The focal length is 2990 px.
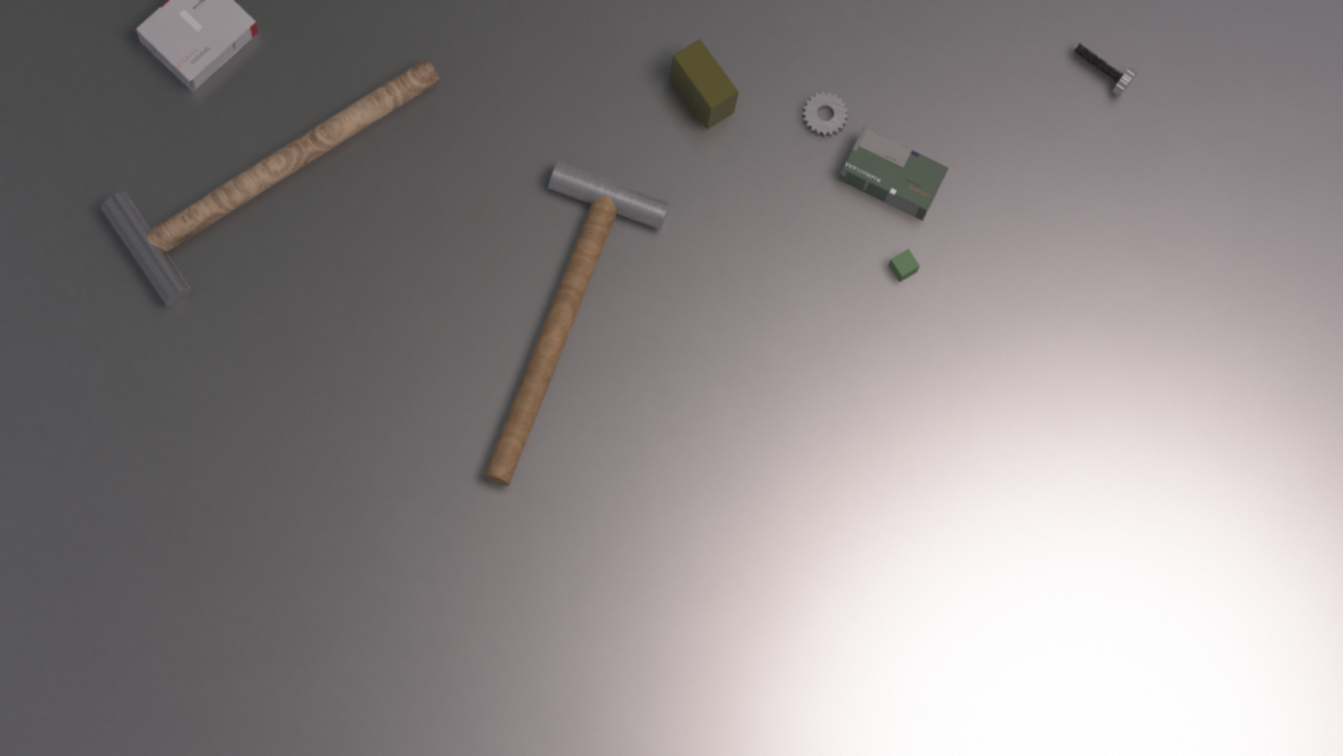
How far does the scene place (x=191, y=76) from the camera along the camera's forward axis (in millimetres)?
2745

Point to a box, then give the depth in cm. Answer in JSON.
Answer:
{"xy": [703, 83], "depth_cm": 274.0}

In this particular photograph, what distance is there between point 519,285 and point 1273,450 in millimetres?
706

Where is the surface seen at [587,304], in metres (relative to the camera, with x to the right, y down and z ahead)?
(-0.077, -0.067, 2.740)

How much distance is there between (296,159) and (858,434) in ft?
1.871

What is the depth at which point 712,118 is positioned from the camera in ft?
9.069

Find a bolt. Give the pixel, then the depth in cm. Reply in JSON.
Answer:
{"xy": [1106, 69], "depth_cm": 280.7}

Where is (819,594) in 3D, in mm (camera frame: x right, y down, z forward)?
(133, 194, 2682)

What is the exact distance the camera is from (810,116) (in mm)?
2788

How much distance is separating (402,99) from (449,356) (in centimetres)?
24.5

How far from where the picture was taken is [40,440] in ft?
8.790

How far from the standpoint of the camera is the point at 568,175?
2.743 metres

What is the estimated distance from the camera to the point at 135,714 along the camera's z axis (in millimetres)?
2621

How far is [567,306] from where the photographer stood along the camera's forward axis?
8.897 feet

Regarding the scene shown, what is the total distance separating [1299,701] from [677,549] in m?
0.573

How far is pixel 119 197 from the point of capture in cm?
271.6
